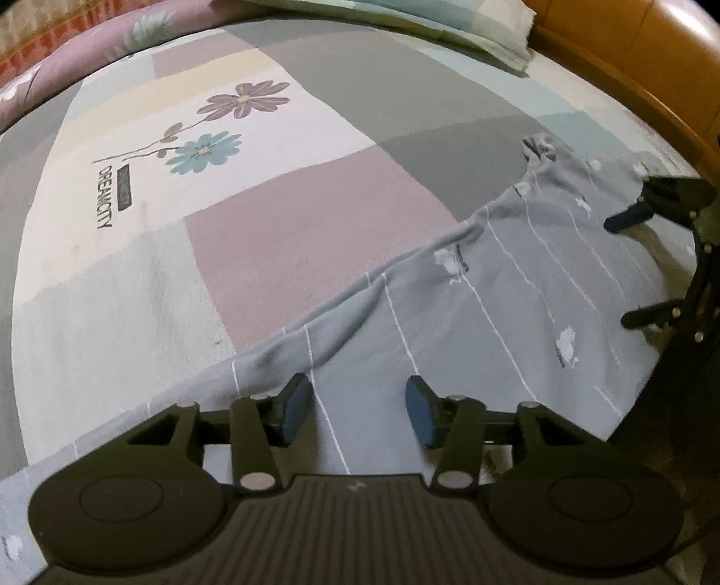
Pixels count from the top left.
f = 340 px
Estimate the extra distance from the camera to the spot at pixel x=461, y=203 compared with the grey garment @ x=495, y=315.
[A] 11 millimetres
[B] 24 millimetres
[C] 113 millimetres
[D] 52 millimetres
[D]
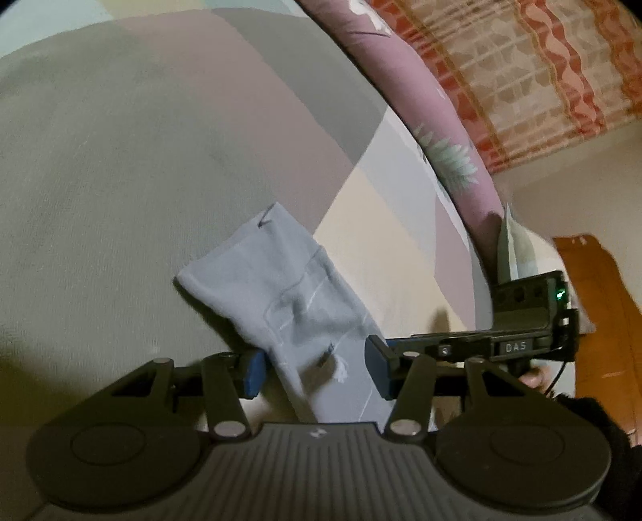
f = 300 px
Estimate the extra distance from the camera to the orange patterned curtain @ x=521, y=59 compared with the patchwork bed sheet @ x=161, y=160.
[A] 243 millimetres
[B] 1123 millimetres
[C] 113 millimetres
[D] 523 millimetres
[B]
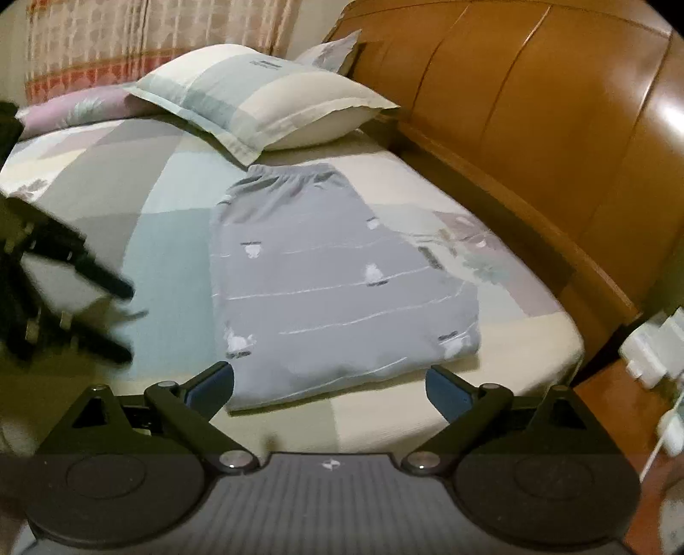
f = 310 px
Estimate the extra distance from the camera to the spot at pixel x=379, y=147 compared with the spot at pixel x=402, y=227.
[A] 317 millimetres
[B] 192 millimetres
[A]
